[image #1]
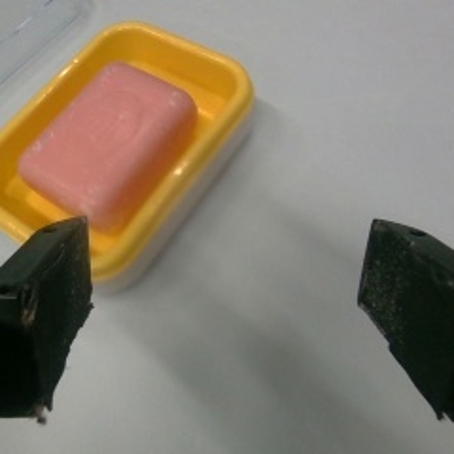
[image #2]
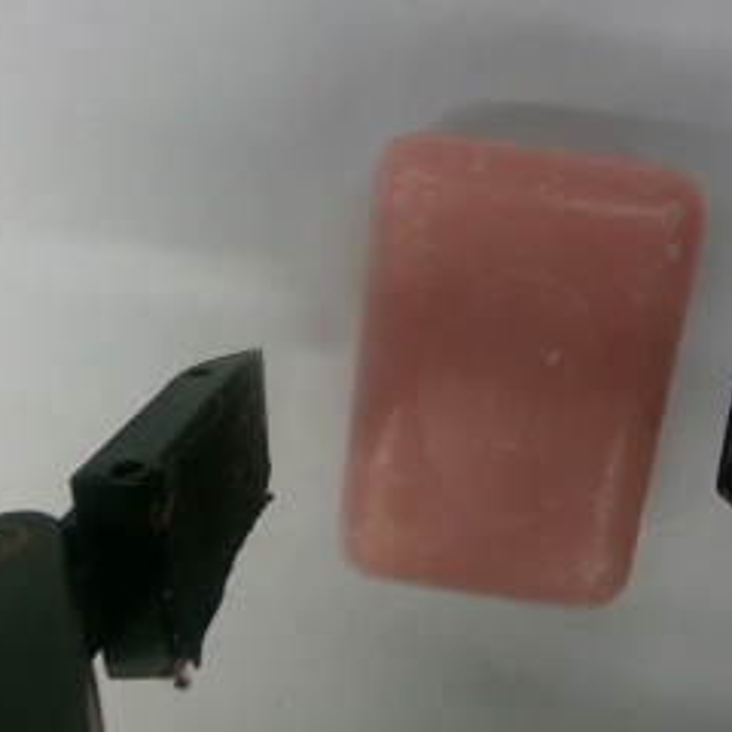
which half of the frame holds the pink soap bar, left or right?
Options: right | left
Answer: right
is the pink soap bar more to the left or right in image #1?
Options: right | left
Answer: left
